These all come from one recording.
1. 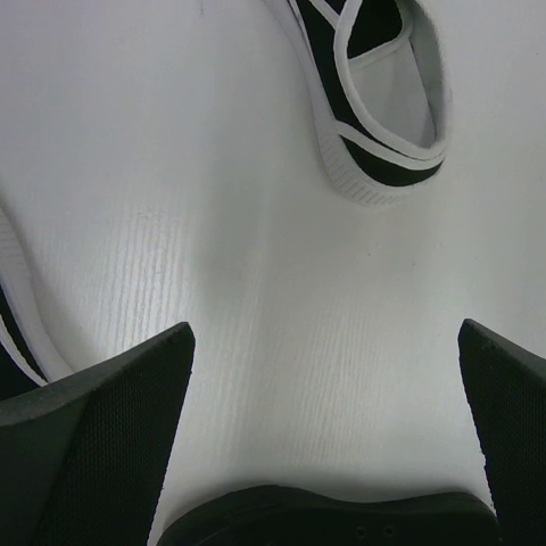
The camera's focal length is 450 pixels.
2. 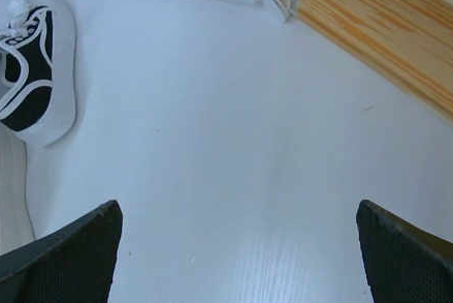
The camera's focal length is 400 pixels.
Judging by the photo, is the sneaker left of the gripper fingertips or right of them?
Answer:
left
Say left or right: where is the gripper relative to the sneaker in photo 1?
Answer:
left
